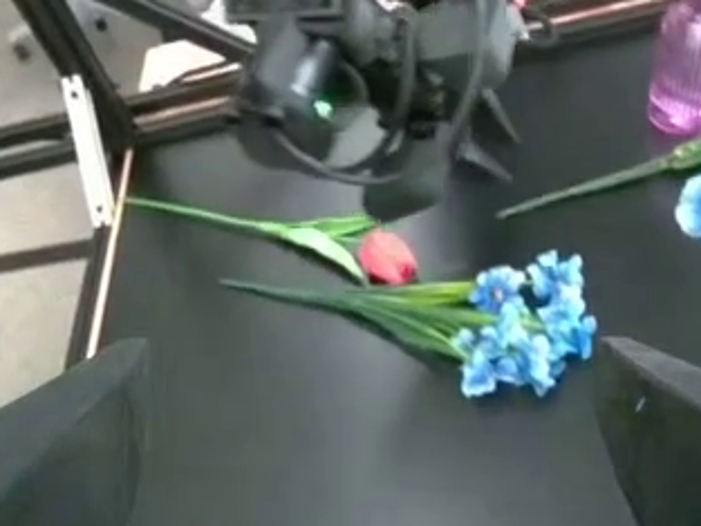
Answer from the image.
Input: What's the camera depth reading for the point at (363,1)?
A. 26.3cm
B. 41.7cm
C. 16.5cm
Output: B. 41.7cm
Input: At what distance from the camera does the point at (408,19) appear?
A. 45.7cm
B. 87.6cm
Output: A. 45.7cm
Input: At what distance from the camera does the point at (36,430) appear?
A. 13.0cm
B. 23.2cm
C. 41.5cm
D. 7.3cm
Output: D. 7.3cm
Input: Which sits closer to the camera, the point at (180,193) or the point at (473,316), in this frame?
A. the point at (180,193)
B. the point at (473,316)
Output: B. the point at (473,316)
Input: Let me know the depth of the point at (513,506).
A. 12.5cm
B. 24.3cm
C. 47.2cm
Output: C. 47.2cm
Input: How distant is the point at (36,430) from the point at (473,316)?
A. 47.8cm
B. 154.5cm
C. 104.5cm
D. 70.7cm
Output: A. 47.8cm
